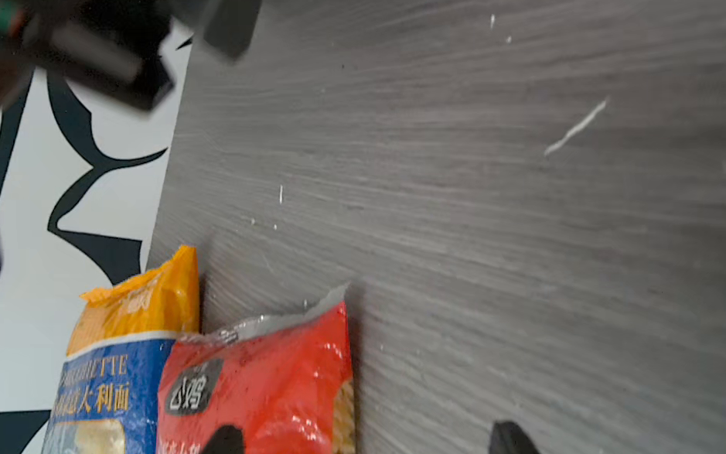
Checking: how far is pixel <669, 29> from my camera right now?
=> about 13.7 cm
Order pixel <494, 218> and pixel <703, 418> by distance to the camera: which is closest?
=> pixel <703, 418>
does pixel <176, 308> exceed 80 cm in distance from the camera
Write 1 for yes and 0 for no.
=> 0
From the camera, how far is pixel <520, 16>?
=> about 17.8 cm
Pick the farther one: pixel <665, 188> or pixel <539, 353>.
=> pixel <539, 353>
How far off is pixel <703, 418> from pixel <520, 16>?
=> about 12.5 cm
